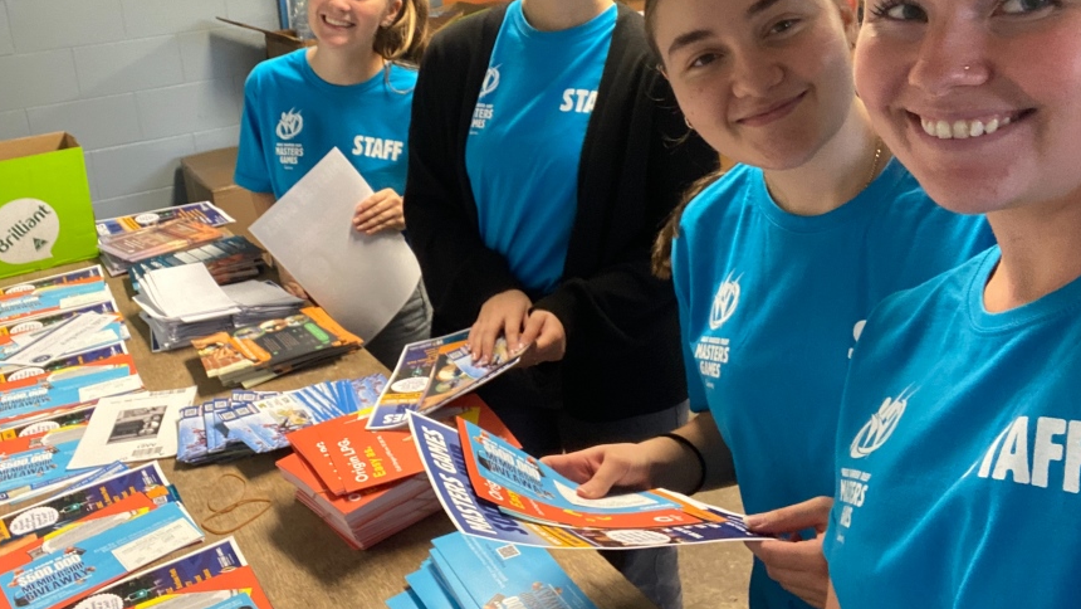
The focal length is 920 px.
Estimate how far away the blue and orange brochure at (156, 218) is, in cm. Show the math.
Endpoints: (95, 225), (227, 213)
Physical span ~ 37.1 cm
Apparent span = sqrt((227 - 95)**2 + (225 - 213)**2) = 133 px
Depth = focal length * physical span / apparent span = 920 * 37.1 / 133 = 256.6 cm
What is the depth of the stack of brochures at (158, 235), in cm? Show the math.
Endpoints: (101, 254), (221, 209)
Physical span ~ 34.2 cm
Apparent span = sqrt((221 - 101)**2 + (254 - 209)**2) = 128 px
Depth = focal length * physical span / apparent span = 920 * 34.2 / 128 = 245.8 cm
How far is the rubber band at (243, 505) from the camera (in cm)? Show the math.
Endpoints: (249, 481), (206, 531)
Physical span ~ 9.4 cm
Apparent span = sqrt((249 - 206)**2 + (531 - 481)**2) = 66 px
Depth = focal length * physical span / apparent span = 920 * 9.4 / 66 = 131.0 cm
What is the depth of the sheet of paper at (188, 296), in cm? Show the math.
Endpoints: (140, 282), (237, 309)
Physical span ~ 21.5 cm
Apparent span = sqrt((237 - 140)**2 + (309 - 282)**2) = 101 px
Depth = focal length * physical span / apparent span = 920 * 21.5 / 101 = 195.8 cm
